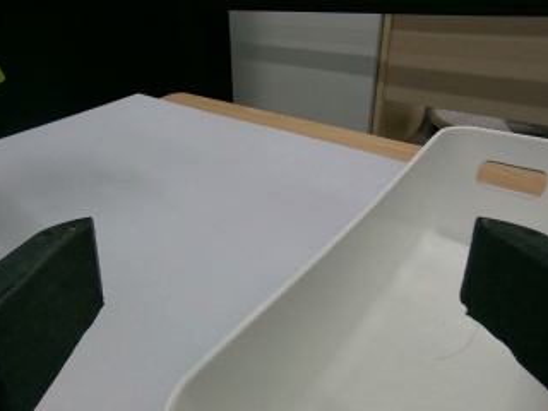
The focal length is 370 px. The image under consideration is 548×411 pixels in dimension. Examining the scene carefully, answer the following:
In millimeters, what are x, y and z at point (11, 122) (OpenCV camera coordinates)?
(-715, -226, 951)

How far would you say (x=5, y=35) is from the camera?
2.903ft

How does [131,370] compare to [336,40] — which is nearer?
[131,370]

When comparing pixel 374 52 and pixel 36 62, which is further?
pixel 374 52

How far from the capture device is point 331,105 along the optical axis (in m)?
1.615

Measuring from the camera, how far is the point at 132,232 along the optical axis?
338 mm

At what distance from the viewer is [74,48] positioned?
103.6 cm

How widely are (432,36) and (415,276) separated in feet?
4.218

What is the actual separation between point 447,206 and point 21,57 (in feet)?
3.586

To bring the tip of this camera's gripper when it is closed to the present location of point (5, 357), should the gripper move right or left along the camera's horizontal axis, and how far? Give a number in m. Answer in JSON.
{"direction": "left", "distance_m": 0.043}

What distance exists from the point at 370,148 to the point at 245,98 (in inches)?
55.20

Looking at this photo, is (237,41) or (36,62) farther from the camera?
(237,41)

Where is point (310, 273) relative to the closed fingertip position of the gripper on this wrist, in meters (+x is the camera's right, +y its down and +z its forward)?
(0.015, 0.020, 0.047)

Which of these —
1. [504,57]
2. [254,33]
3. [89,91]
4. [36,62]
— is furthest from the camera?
[254,33]

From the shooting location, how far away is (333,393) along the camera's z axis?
206mm

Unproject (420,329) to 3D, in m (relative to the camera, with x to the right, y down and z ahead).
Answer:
(0.092, 0.079, 0.242)

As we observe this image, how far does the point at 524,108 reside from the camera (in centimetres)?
125.4

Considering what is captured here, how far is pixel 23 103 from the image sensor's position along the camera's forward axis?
0.964 m

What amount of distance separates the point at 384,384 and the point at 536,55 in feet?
4.345

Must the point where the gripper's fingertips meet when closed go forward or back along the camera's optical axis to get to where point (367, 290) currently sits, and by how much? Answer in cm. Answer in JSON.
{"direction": "forward", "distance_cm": 12.2}

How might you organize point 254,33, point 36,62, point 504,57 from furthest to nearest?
point 254,33, point 504,57, point 36,62

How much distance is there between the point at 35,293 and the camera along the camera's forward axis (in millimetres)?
63

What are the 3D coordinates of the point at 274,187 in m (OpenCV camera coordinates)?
(0.000, -0.019, 0.398)

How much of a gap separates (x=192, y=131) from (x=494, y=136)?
0.390 m

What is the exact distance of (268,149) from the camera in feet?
1.568

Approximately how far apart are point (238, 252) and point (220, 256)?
1.6cm

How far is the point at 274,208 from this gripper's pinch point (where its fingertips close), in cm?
25.3
